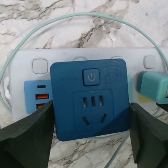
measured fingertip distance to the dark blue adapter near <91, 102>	2.0 centimeters
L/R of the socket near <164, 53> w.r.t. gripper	Right
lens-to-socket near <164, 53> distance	21.2 centimeters
